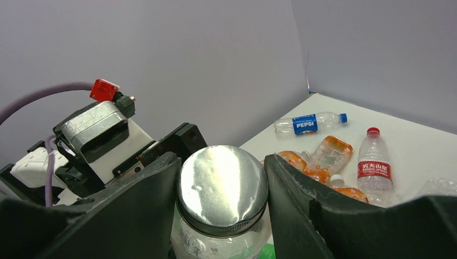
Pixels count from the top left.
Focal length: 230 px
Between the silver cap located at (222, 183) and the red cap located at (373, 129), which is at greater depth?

The red cap is more distant.

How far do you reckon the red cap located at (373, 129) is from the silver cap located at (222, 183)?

Close to 68.0 centimeters.

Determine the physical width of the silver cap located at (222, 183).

I'd say 4.6 centimeters.

